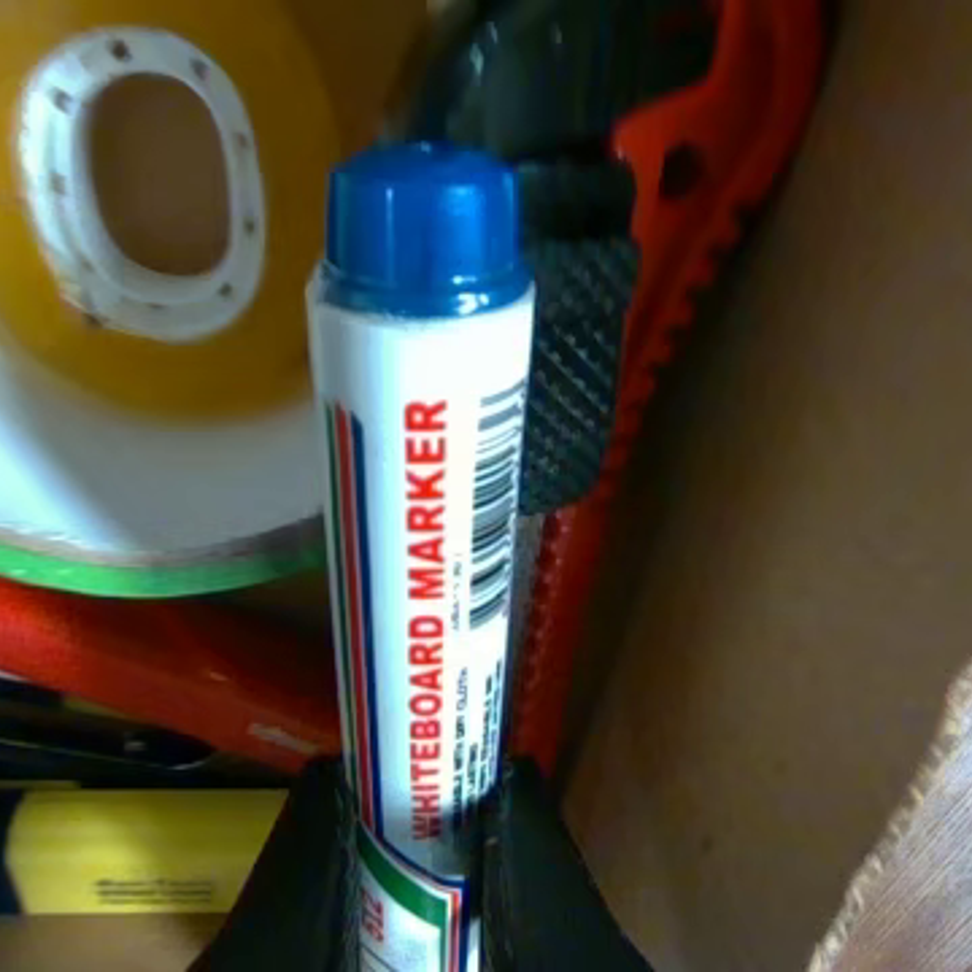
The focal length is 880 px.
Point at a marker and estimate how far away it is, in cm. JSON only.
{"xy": [422, 287], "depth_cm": 5.6}
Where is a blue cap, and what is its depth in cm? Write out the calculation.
Location: (422, 225)
Edges: (328, 229), (519, 229)
Span in pixels = 519 − 328 = 191 px
Actual span ≈ 1.3 cm
Distance = focal length × actual span ÷ span in pixels = 880 × 1.3 ÷ 191 = 6.0 cm
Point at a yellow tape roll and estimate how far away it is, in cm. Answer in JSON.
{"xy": [230, 373], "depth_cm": 12.2}
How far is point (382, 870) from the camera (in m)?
0.068
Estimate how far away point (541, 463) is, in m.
0.079
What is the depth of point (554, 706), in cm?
11.2
